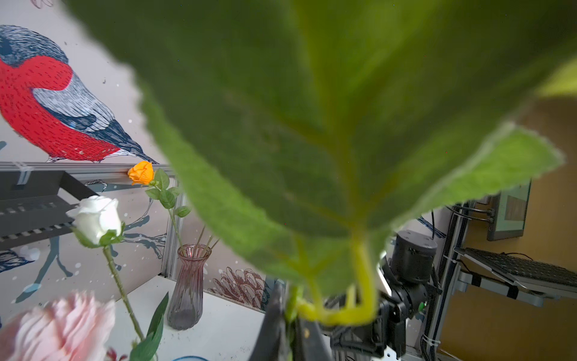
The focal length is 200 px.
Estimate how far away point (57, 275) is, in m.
0.514
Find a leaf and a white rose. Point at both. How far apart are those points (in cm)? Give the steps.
Leaf: pixel (153, 192), depth ≈ 60.4 cm
White rose: pixel (95, 214), depth ≈ 24.0 cm
Offset across the image ≈ 17.1 cm
Depth offset = 60.4 − 24.0 = 36.4 cm
Total distance = √(offset across the image² + depth offset²) = √(17.1² + 36.4²) = 40.2 cm
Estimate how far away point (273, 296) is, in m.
0.083
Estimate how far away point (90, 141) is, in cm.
52.9
